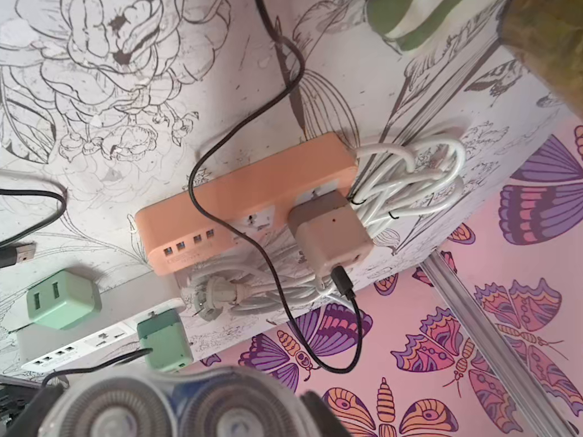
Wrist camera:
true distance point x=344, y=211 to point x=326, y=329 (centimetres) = 62.8
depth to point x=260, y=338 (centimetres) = 85.0
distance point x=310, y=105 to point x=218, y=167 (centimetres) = 6.9
